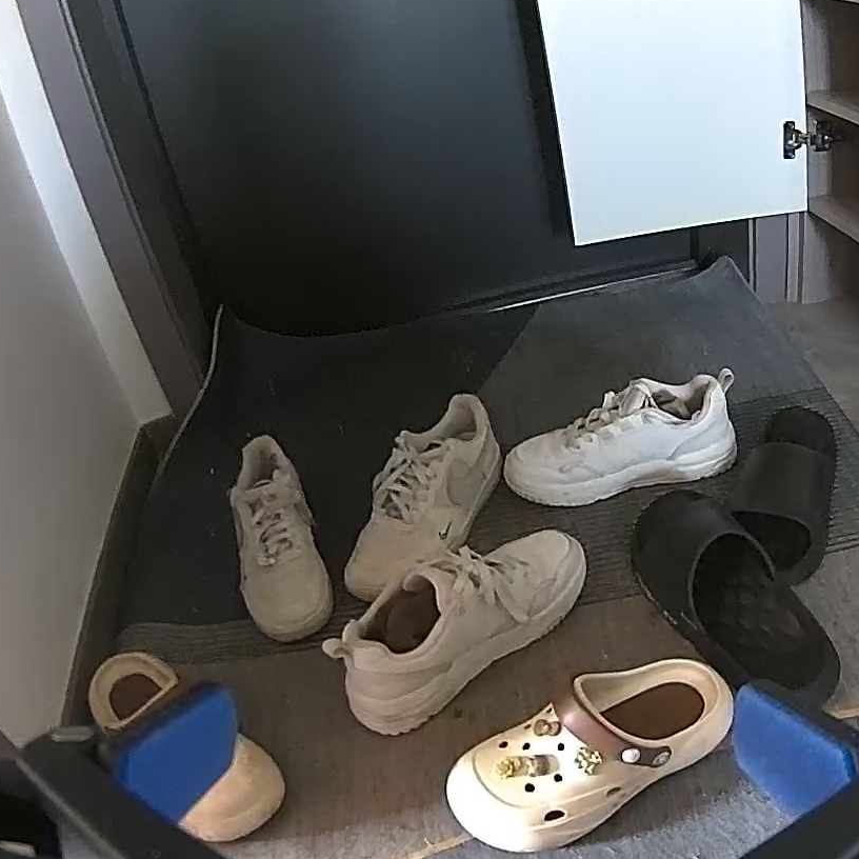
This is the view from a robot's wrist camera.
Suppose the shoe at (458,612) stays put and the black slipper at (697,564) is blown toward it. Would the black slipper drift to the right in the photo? no
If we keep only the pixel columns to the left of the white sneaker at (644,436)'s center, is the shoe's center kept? yes
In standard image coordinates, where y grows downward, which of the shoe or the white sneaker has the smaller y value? the white sneaker
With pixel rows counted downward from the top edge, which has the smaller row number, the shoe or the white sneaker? the white sneaker
